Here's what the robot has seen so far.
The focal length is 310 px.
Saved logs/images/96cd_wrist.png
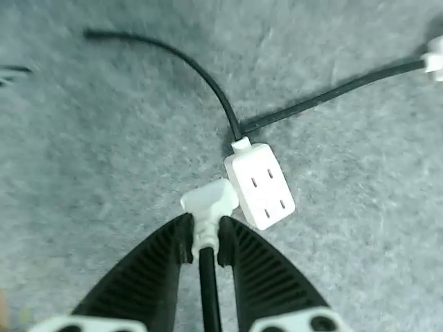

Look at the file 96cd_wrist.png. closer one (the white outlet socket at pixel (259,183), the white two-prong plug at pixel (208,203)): the white two-prong plug
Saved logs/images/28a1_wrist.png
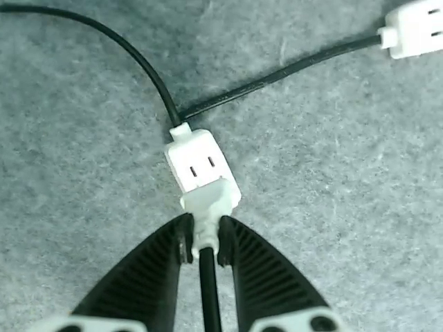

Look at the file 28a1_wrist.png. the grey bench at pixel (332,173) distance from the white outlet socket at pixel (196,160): 9 cm
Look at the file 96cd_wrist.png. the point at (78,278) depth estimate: 22 cm
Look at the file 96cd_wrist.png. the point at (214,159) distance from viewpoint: 21 cm
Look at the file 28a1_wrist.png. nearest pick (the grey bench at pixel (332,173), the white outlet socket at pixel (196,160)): the white outlet socket
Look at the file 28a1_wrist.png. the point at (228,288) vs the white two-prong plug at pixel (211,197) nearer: the white two-prong plug at pixel (211,197)
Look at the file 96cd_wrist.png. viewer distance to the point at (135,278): 9 cm
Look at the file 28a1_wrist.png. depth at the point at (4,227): 20 cm
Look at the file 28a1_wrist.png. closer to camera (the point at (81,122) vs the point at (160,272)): the point at (160,272)
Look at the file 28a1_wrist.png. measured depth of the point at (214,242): 12 cm
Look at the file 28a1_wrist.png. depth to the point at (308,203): 21 cm
